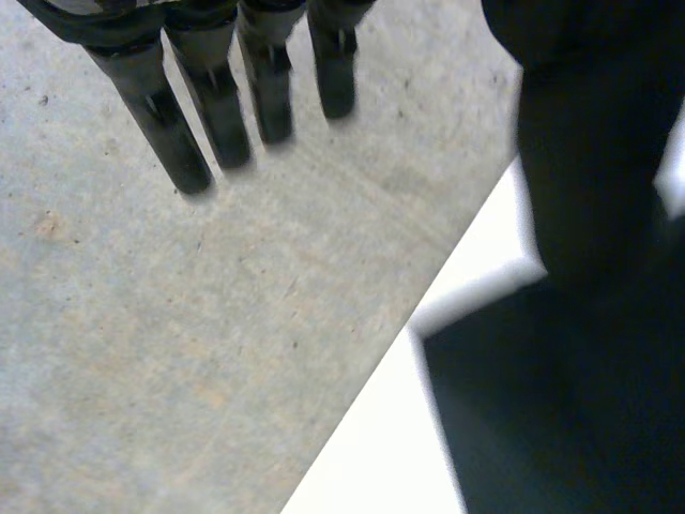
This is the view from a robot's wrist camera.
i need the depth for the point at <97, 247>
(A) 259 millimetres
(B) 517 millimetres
(B) 517 millimetres
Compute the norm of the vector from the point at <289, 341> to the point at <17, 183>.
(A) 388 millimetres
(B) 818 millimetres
(A) 388 millimetres
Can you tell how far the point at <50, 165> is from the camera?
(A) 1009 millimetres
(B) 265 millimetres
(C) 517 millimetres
(C) 517 millimetres
